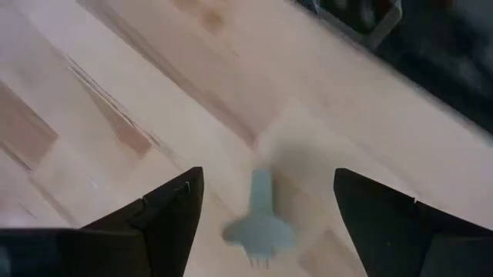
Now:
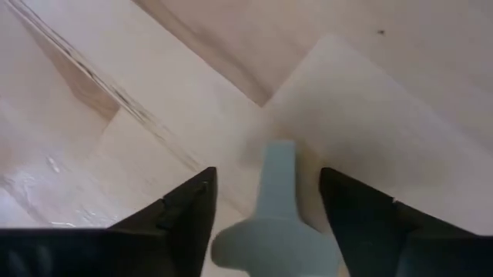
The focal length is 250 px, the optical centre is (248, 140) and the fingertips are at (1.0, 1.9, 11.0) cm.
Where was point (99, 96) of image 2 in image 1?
[137, 139]
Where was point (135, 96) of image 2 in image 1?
[163, 138]
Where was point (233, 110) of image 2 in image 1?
[231, 148]
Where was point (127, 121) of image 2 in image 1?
[157, 156]
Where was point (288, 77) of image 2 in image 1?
[267, 127]
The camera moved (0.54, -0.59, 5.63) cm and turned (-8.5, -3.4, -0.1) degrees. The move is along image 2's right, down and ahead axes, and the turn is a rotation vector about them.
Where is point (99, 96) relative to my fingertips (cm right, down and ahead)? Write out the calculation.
In image 1: (137, 139)
Lens distortion: small
With the camera's turn undone = (137, 139) rotated by (8.5, 3.4, 0.1) degrees = (153, 102)
Parallax in x = 153 - 99 = 54 px
Pixels from centre = 153 - 248 = -95 px
Depth = (focal length * move right - pixels from centre * move ahead) / parallax = (250 * 0.54 - (-95) * 5.63) / 54 = (135 - (-534.85)) / 54 = 669.85 / 54 = 12.4 cm
Right of the camera = (x - centre x) * depth / focal length = (99 - 248) * 12.4 / 250 = -7.4 cm
Down from the camera = (y - centre y) * depth / focal length = (96 - 140) * 12.4 / 250 = -2.2 cm
Offset = (right, down, depth) - fingertips = (-7.4, -2.2, 12.4) - (1.0, 1.9, 11.0) = (-8.4, -4.1, 1.4) cm
Between the fingers? no
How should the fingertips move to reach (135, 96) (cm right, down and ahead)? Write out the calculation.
In image 1: (163, 138)
Lens distortion: small
With the camera's turn undone = (163, 138) rotated by (8.5, 3.4, 0.1) degrees = (178, 101)
Parallax in x = 178 - 135 = 43 px
Pixels from centre = 178 - 248 = -70 px
Depth = (focal length * move right - pixels from centre * move ahead) / parallax = (250 * 0.54 - (-70) * 5.63) / 43 = (135 - (-394.1)) / 43 = 529.1 / 43 = 12.3 cm
Right of the camera = (x - centre x) * depth / focal length = (135 - 248) * 12.3 / 250 = -5.6 cm
Down from the camera = (y - centre y) * depth / focal length = (96 - 140) * 12.3 / 250 = -2.2 cm
Offset = (right, down, depth) - fingertips = (-5.6, -2.2, 12.3) - (1.0, 1.9, 11.0) = (-6.6, -4.1, 1.3) cm
Between the fingers? no
